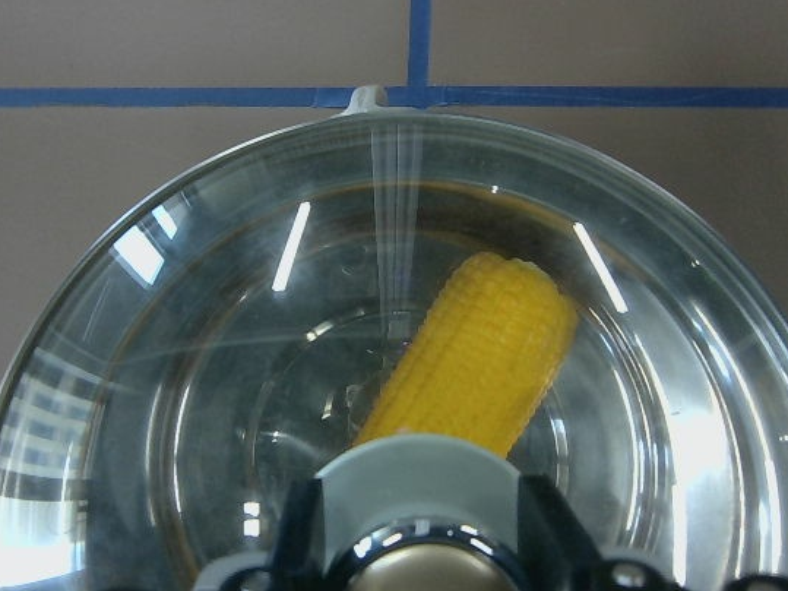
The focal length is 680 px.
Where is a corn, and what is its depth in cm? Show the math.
Pixel: (483, 354)
Edges: (414, 337), (536, 410)
Apparent size = sqrt((536 - 414)^2 + (410 - 337)^2) = 142 px
Real size ≈ 5.0 cm
Depth = focal length * real size / apparent size = 680 * 5.0 / 142 = 23.9 cm
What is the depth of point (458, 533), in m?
0.13
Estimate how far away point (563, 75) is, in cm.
32.9
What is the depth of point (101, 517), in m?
0.21
